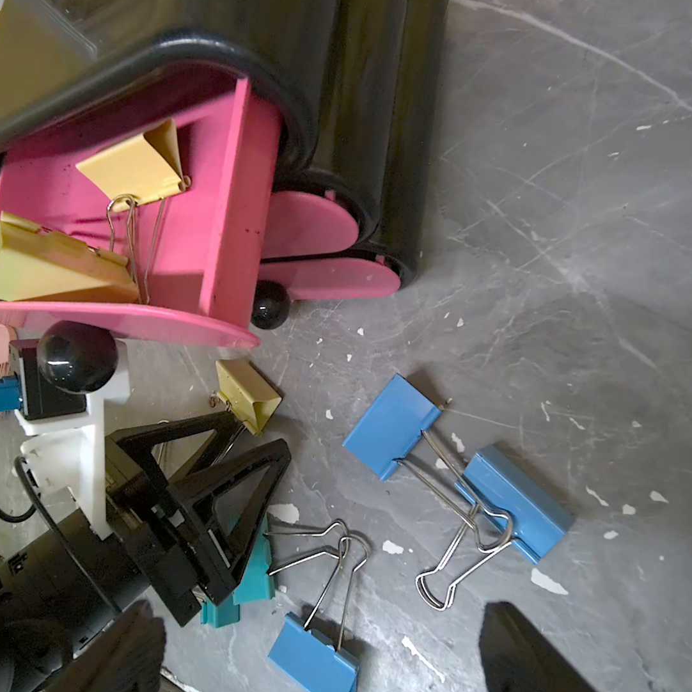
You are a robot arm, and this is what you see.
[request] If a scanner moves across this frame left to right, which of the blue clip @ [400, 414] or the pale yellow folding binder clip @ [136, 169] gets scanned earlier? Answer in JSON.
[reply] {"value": "the pale yellow folding binder clip"}
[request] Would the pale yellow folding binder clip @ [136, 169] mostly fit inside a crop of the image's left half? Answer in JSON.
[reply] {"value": "yes"}
